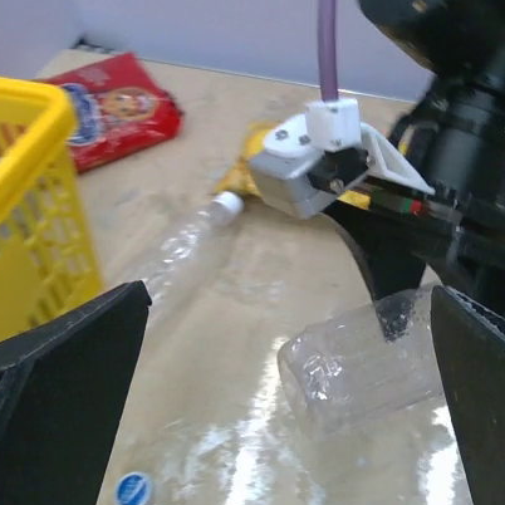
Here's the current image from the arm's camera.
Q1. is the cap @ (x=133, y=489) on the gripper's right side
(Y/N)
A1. N

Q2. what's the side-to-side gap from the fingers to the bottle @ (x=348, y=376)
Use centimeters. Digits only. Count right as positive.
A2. 2.7

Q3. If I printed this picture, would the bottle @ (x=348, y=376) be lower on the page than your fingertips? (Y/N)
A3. Y

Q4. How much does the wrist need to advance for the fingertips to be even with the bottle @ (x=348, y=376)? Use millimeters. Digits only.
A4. 28

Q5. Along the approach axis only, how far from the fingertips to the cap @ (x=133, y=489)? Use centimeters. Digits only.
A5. 1.5

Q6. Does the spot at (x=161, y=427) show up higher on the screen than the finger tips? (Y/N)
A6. N

